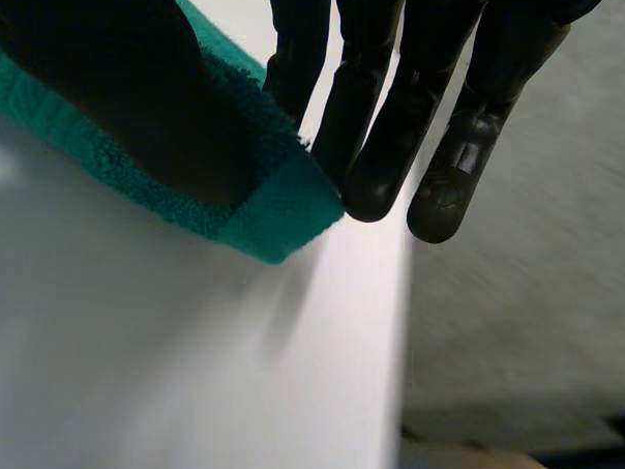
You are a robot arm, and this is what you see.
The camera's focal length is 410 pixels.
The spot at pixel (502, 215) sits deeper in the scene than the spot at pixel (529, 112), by 116 millimetres.
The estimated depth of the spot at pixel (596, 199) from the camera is 655 millimetres.
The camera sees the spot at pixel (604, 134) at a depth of 596 millimetres.
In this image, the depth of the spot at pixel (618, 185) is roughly 632 millimetres.
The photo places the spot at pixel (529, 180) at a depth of 673 millimetres.
